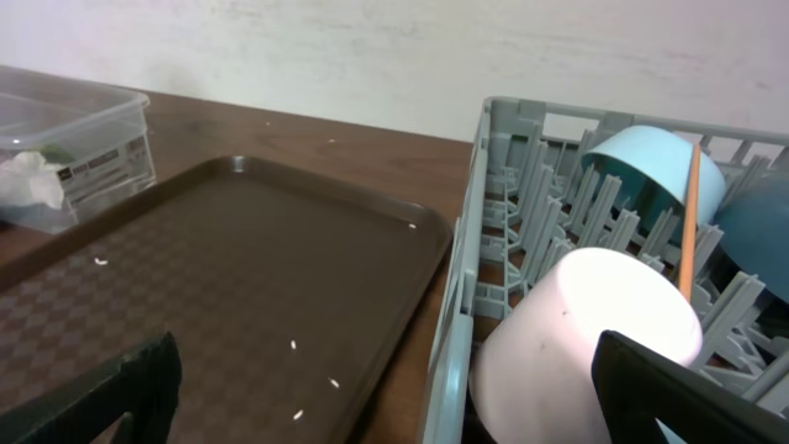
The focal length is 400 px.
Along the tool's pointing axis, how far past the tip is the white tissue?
approx. 23.7 centimetres
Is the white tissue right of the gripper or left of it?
left
